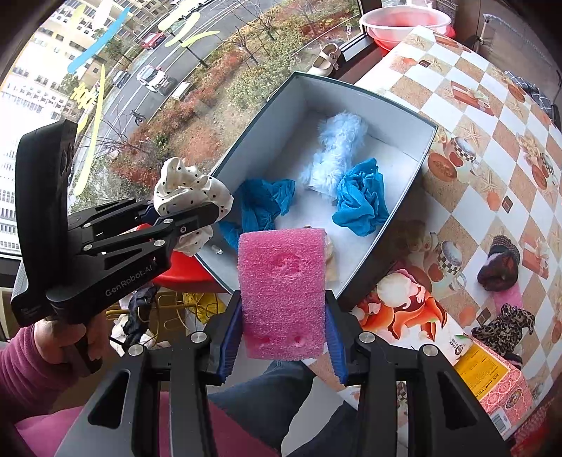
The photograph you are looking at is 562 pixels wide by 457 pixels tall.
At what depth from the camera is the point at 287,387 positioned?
1.171ft

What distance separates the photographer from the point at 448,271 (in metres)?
0.232

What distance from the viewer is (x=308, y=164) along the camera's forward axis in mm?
317

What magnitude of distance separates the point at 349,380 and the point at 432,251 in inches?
10.11

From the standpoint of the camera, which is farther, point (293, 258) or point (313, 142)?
point (313, 142)

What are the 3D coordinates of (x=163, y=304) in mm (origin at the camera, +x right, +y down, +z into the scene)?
(-528, 284, 820)

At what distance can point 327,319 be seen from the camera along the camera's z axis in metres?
0.098

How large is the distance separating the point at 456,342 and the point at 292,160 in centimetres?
34.3

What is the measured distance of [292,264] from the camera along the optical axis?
10.4 centimetres

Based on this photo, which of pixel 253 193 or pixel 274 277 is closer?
pixel 274 277

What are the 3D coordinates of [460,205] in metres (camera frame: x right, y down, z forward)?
(0.254, -0.050, 0.231)

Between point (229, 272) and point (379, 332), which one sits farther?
point (229, 272)

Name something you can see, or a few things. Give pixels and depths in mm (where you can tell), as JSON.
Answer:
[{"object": "pink foam block", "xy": [283, 292], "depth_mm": 103}, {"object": "table", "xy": [467, 116]}]

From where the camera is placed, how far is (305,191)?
1.030 feet

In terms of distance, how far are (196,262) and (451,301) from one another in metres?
0.579

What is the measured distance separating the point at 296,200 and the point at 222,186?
0.514 feet

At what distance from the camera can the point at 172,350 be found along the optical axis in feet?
0.216

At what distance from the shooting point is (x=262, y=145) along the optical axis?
11.43 inches
